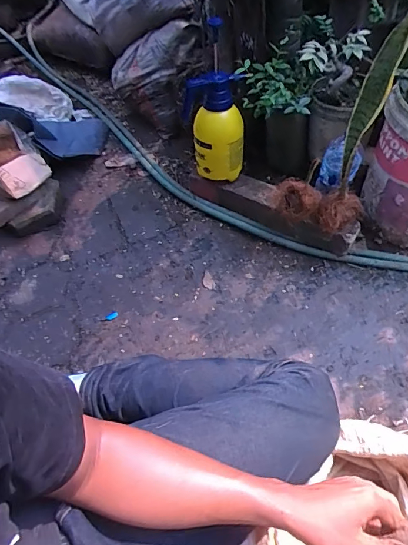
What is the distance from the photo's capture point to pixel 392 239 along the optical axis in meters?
1.06

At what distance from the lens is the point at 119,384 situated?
661 millimetres

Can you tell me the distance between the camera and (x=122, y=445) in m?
0.43

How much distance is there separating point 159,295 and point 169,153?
2.058 ft

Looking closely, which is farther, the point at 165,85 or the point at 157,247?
the point at 165,85

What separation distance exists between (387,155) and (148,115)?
93.7 cm

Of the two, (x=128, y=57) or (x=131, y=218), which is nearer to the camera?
(x=131, y=218)

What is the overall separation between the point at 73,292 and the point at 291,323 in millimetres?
597

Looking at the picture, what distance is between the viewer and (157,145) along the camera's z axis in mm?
1473

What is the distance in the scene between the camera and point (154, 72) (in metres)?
1.36

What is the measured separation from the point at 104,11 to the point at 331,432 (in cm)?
177.6

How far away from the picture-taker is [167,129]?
1.43 metres

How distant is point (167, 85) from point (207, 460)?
1.25 metres

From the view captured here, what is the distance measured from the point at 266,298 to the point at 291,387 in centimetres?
44.1

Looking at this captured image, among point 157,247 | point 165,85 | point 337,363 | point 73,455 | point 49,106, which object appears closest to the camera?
point 73,455

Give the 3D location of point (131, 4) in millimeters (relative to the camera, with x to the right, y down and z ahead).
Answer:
(-254, -937, 1357)

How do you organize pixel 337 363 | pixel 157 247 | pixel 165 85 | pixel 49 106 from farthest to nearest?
pixel 49 106, pixel 165 85, pixel 157 247, pixel 337 363

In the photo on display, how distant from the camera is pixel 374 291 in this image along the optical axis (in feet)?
3.27

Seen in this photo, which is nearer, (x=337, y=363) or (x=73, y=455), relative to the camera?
(x=73, y=455)

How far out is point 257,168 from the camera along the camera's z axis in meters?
1.33

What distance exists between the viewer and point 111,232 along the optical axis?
1.21 m

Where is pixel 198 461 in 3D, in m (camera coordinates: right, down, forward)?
(-0.006, 0.215, 0.442)

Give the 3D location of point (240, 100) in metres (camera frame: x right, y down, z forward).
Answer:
(0.093, -0.432, 0.978)
